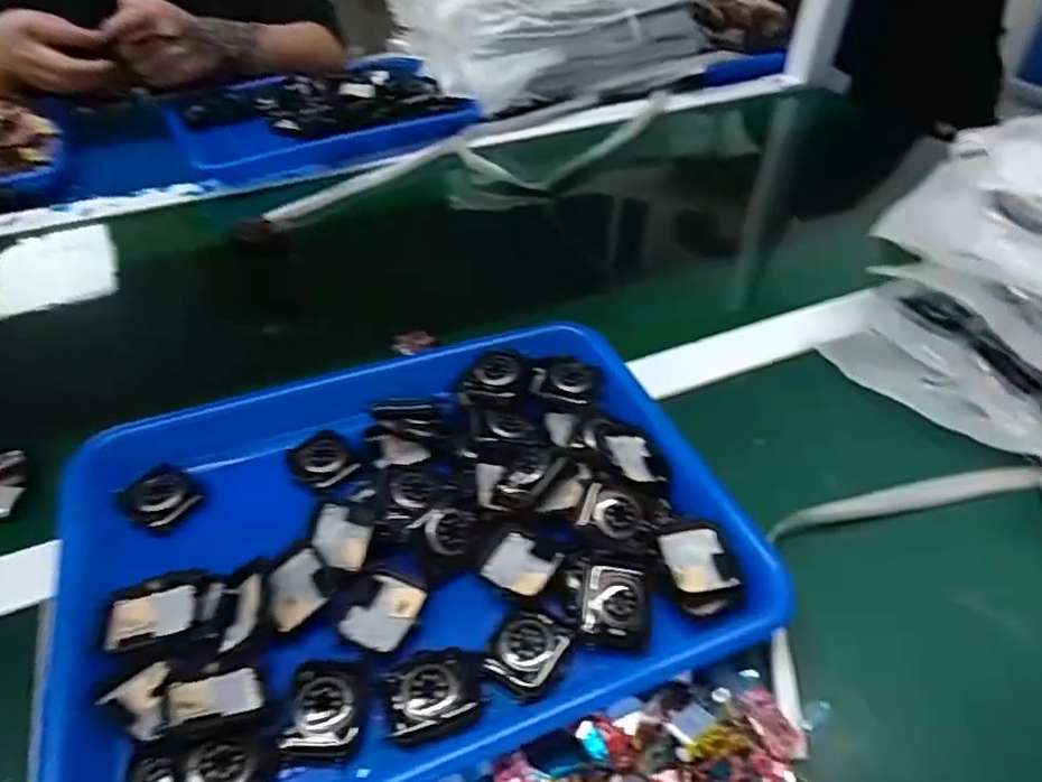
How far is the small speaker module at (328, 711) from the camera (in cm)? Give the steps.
Edge pixels: (323, 662), (323, 760)
Real size ~ 4.3 cm
Apparent size = 760 - 662 = 98 px
Focal length ~ 670 px
Distance = focal length * real size / apparent size = 670 * 4.3 / 98 = 29.4 cm
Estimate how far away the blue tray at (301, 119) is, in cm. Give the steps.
Edge pixels: (185, 157), (471, 103)
Real size ~ 35.2 cm
Apparent size = sqrt((471 - 185)**2 + (157 - 103)**2) = 291 px
Distance = focal length * real size / apparent size = 670 * 35.2 / 291 = 81.0 cm
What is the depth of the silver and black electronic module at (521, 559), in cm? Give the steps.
Edge pixels: (485, 545), (552, 579)
Real size ~ 3.9 cm
Apparent size = sqrt((552 - 485)**2 + (579 - 545)**2) = 75 px
Distance = focal length * real size / apparent size = 670 * 3.9 / 75 = 34.8 cm
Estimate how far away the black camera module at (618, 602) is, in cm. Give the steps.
Edge pixels: (614, 565), (614, 647)
Real size ~ 4.0 cm
Apparent size = 647 - 565 = 82 px
Distance = focal length * real size / apparent size = 670 * 4.0 / 82 = 32.7 cm
